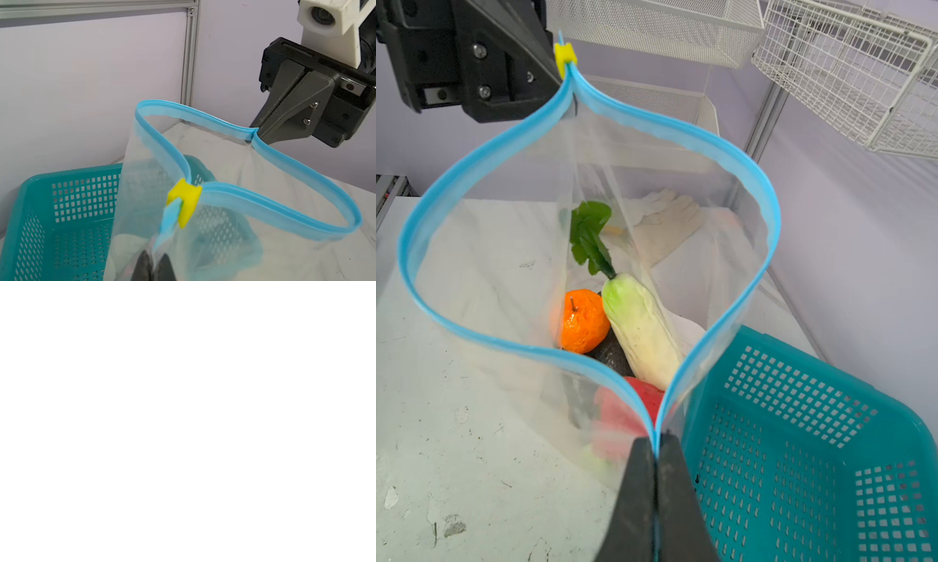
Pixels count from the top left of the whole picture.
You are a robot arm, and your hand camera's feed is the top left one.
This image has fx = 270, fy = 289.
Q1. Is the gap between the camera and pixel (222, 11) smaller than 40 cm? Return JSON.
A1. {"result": false}

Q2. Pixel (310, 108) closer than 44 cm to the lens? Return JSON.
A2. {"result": true}

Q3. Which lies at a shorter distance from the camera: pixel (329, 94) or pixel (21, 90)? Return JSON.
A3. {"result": "pixel (329, 94)"}

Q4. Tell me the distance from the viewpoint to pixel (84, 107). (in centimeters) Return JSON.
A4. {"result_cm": 59.5}

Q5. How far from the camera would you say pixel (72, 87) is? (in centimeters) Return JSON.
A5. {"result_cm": 55.0}

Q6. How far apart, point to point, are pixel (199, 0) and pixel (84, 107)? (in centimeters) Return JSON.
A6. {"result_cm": 49.7}

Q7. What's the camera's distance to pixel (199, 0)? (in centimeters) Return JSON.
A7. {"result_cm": 83.0}

